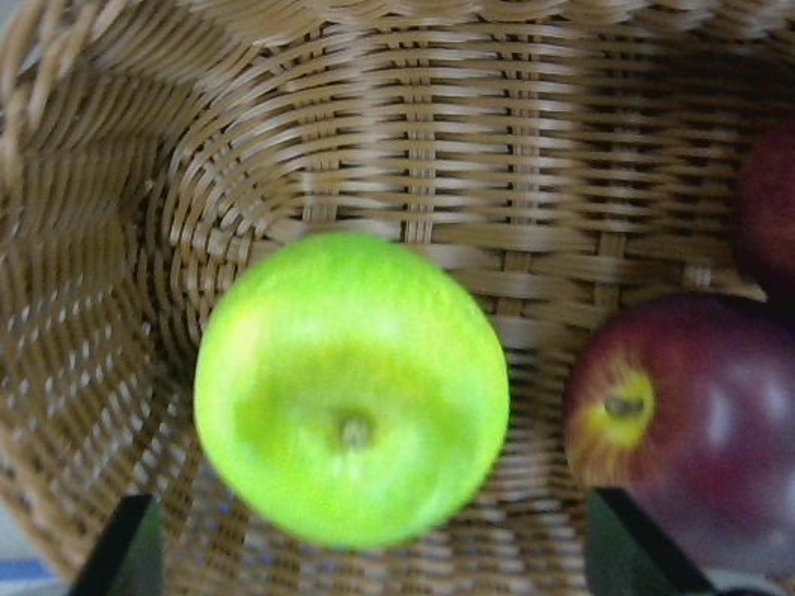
(1) Calculate the tool-frame translation, excluding approach, that aligns the gripper with the red apple at 767,178. Give it in millimetres.
Solution: 114 to the right, 77 up
(2) would 20 millimetres of forward travel leave the gripper short of the red apple at 767,178
Solution: Yes.
